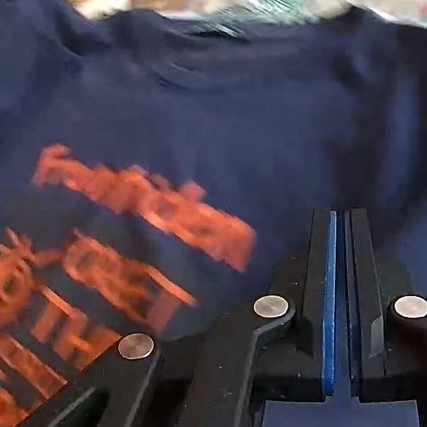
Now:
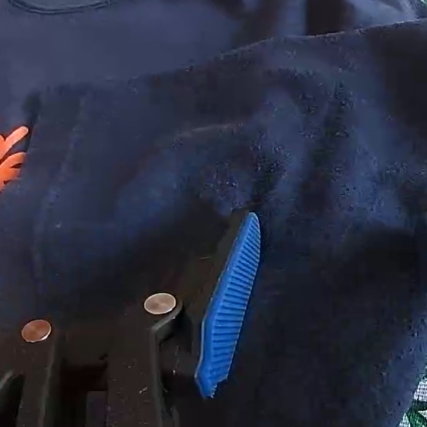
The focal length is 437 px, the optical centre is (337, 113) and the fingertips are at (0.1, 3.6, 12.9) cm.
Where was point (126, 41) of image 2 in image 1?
[272, 111]
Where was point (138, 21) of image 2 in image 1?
[278, 96]
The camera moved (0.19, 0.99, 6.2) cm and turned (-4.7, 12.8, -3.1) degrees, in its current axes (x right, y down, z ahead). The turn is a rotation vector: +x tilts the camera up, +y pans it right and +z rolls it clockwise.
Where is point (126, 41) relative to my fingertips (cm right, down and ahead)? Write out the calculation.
Match in image 1: (272, 111)
Lens distortion: too large to triangulate
Depth ≈ 18.2 cm
Right of the camera ≈ -9.7 cm
Down from the camera ≈ -3.3 cm
From the fingertips = (right, down, depth) − fingertips = (-9.7, -3.3, 18.2) − (0.1, 3.6, 12.9) = (-9.8, -6.9, 5.3) cm
Would the fingertips close on that exact spot? no
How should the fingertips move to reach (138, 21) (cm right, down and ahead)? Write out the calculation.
Match in image 1: (278, 96)
Lens distortion: too large to triangulate
Depth ≈ 19.2 cm
Right of the camera ≈ -9.6 cm
Down from the camera ≈ -4.4 cm
From the fingertips = (right, down, depth) − fingertips = (-9.6, -4.4, 19.2) − (0.1, 3.6, 12.9) = (-9.7, -8.0, 6.3) cm
Would the fingertips close on that exact spot? no
